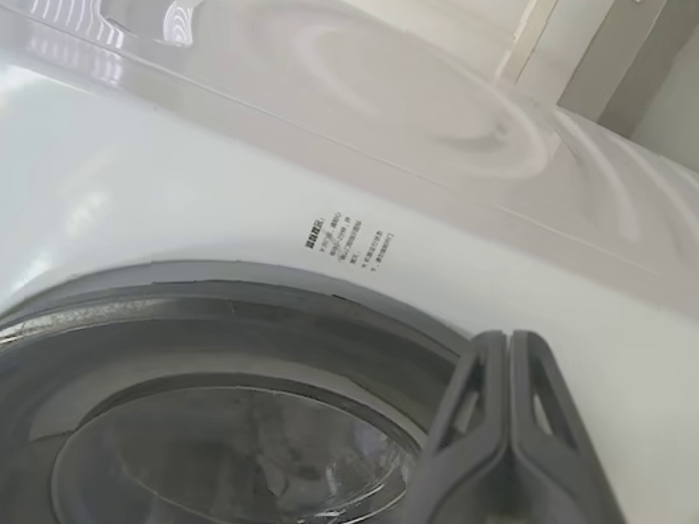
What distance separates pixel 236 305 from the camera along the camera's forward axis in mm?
402

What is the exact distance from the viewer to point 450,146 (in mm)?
518

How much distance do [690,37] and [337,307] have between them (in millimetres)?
981

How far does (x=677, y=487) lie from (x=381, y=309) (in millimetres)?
301

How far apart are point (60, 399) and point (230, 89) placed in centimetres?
23.4

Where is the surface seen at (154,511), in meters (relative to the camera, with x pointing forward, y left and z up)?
(0.629, 0.176, -0.230)

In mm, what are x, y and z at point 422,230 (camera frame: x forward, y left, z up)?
(401, -44, 19)

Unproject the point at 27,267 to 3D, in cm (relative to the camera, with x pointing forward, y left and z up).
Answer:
(43.9, 19.1, -0.4)

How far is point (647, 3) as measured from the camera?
110.5 cm

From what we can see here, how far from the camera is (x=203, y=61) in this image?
45.8cm

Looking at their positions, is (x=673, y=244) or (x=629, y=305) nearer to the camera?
(x=629, y=305)

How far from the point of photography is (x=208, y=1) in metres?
0.566

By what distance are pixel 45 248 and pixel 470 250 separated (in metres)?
0.254

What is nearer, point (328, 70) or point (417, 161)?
point (417, 161)

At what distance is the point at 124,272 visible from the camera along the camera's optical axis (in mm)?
428

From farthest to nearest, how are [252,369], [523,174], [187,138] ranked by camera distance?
[523,174], [252,369], [187,138]

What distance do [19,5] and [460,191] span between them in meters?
0.282

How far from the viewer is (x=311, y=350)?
411 millimetres

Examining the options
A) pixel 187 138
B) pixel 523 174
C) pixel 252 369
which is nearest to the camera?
pixel 187 138

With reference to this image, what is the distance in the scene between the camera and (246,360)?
1.419ft

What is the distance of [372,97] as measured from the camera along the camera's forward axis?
1.770ft

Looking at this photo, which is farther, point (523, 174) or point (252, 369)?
point (523, 174)

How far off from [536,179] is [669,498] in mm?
295
